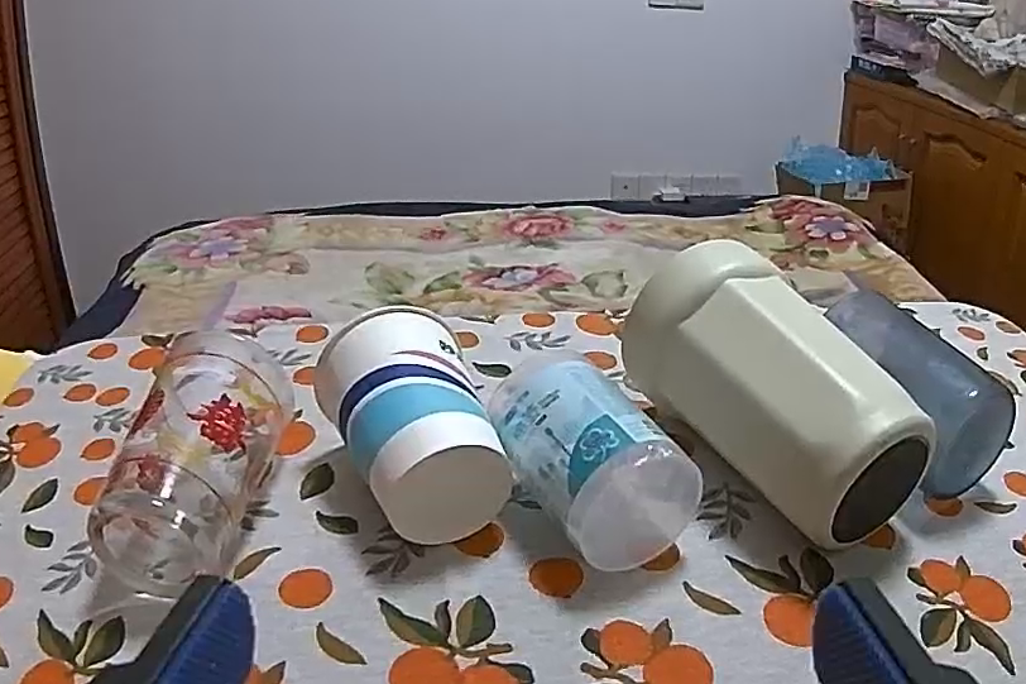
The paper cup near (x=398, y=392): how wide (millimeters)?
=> about 57 mm
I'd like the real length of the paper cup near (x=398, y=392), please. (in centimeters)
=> about 10.1 cm
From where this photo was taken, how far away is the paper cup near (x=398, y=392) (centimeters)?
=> about 29.7 cm
